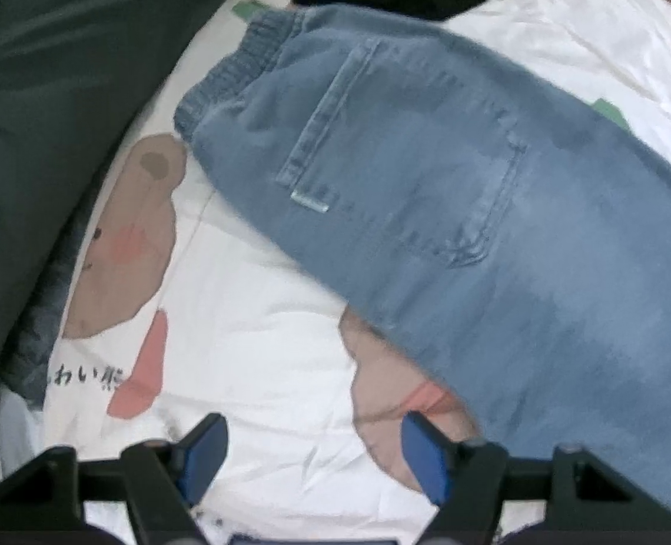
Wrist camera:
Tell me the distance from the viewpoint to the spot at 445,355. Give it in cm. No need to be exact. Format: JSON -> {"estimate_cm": 29}
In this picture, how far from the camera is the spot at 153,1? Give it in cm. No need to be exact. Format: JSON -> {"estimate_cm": 32}
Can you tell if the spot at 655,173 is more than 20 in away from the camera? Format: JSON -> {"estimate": false}
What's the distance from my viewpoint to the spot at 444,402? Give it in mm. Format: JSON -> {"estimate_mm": 295}
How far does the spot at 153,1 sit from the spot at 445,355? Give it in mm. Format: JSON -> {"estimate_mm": 390}
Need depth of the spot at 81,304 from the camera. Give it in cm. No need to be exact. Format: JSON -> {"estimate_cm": 35}
